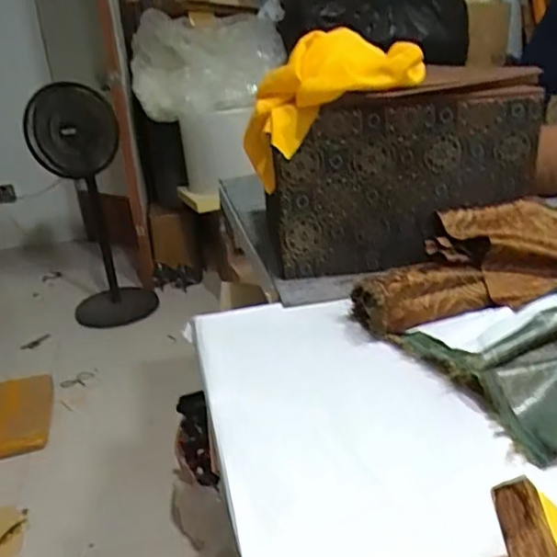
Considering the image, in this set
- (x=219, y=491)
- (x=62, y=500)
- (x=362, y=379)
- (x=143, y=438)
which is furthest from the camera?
(x=143, y=438)

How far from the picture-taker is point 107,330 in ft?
7.601

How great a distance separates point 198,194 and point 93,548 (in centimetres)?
120.8

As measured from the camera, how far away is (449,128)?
77.5 centimetres

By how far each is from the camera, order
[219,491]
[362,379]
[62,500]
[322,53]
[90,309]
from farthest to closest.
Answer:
[90,309]
[62,500]
[219,491]
[322,53]
[362,379]

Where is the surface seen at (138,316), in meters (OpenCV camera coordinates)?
(-0.571, 0.155, 2.355)

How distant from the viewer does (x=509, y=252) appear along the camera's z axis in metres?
0.715

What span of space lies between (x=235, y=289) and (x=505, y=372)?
2.734 feet

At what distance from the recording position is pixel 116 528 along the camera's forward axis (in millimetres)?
1415

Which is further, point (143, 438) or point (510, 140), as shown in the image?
point (143, 438)

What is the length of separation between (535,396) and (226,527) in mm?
613

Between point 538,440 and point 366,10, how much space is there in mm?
2197

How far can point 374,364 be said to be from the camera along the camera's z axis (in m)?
0.664

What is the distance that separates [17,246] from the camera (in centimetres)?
271.8

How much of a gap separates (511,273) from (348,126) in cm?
27.8

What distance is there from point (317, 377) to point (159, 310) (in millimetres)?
1784

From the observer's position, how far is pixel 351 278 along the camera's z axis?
818mm

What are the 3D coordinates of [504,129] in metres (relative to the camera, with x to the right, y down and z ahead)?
(0.308, -0.204, 0.789)

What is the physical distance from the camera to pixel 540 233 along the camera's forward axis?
786 mm

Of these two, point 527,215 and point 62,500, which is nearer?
point 527,215

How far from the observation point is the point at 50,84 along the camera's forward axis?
1725mm

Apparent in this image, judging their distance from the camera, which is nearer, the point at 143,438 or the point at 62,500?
the point at 62,500

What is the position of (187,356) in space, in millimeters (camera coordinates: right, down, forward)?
(-306, 263, 1956)
